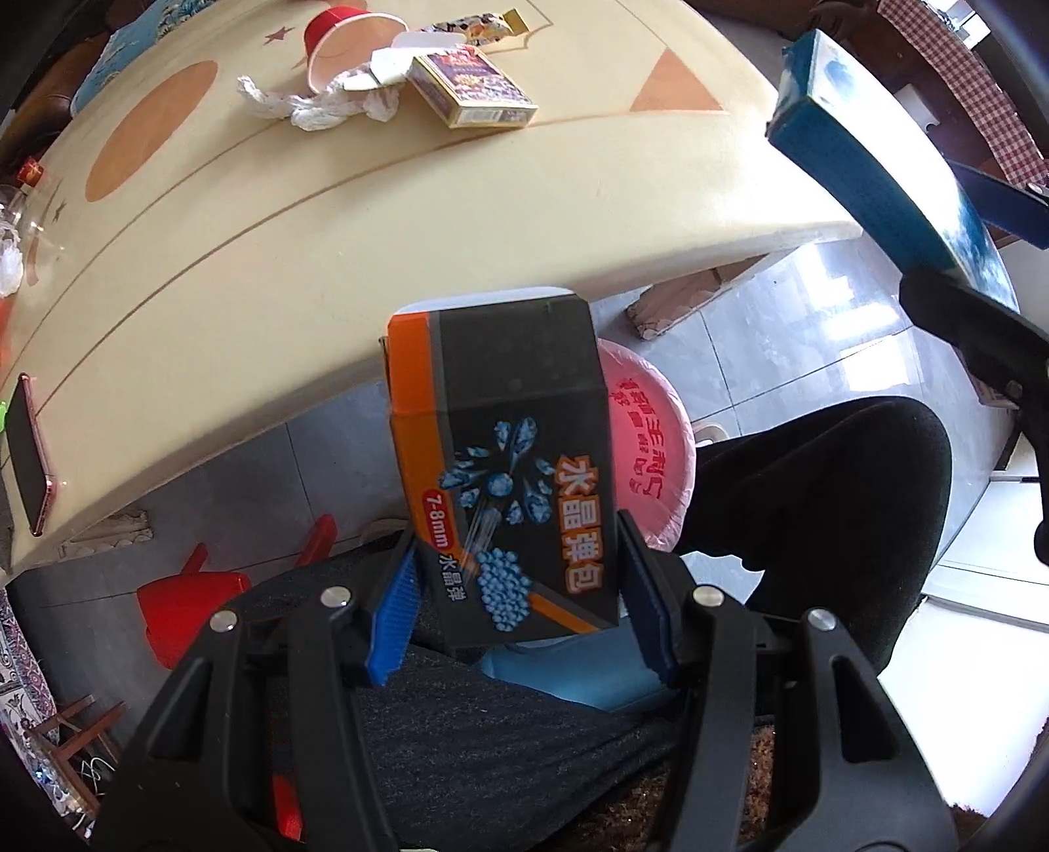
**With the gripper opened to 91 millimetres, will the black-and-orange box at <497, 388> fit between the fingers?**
yes

